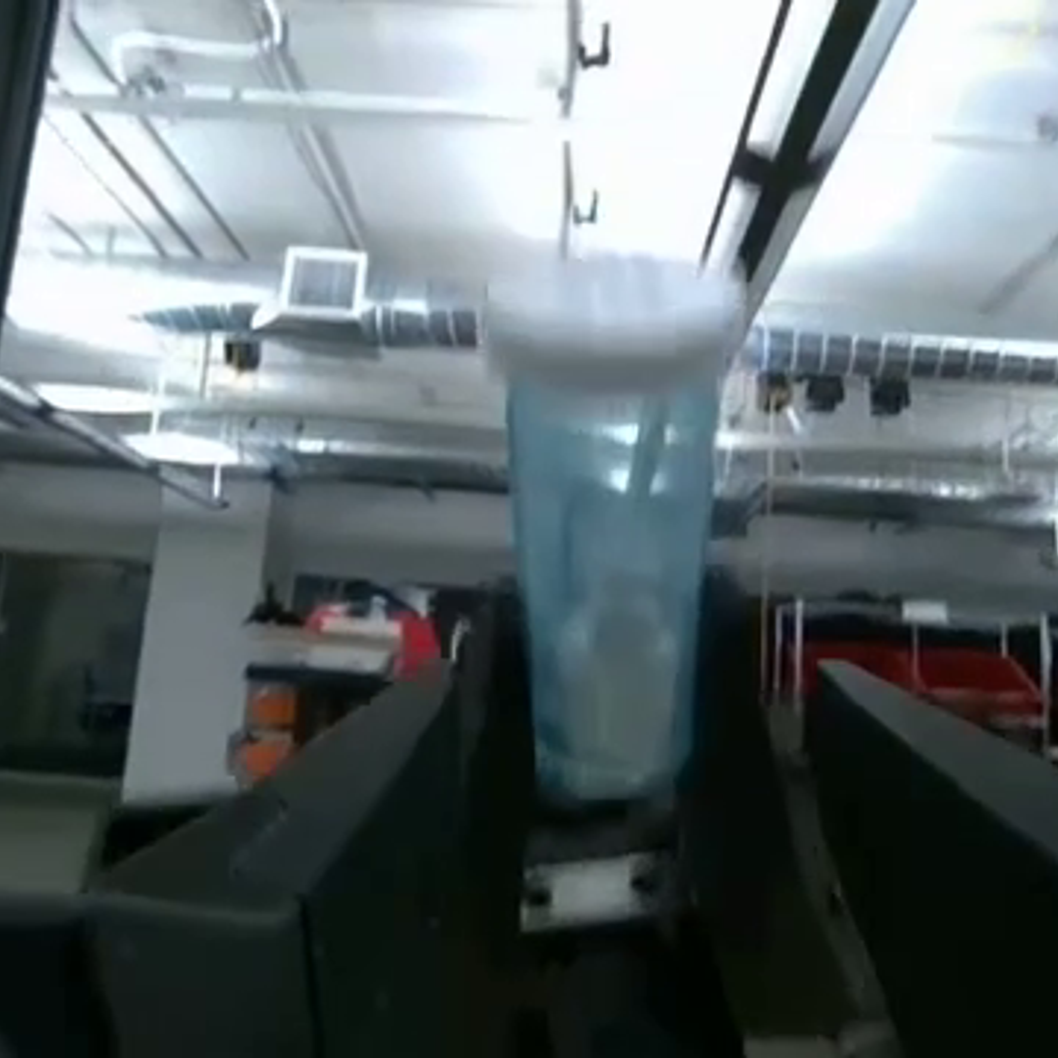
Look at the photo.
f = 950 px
- How long is the white cap?
- 0.024 m
- In this picture, how far from the camera is the white cap?
- 0.083 m
